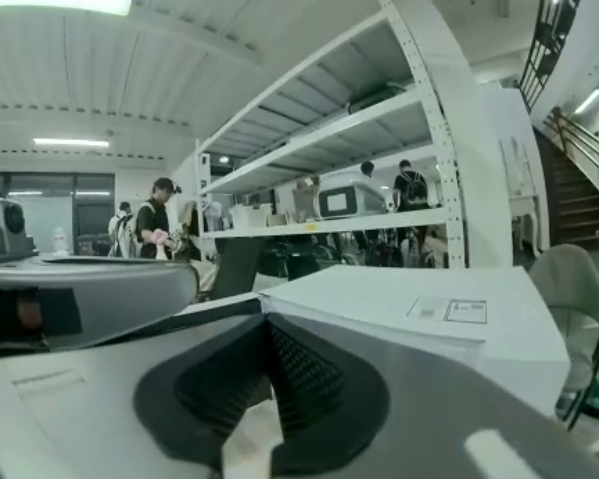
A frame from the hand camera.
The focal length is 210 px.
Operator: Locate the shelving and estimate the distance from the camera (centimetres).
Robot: (x=388, y=125), 85 cm
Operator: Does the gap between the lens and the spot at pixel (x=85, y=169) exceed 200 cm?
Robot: Yep.
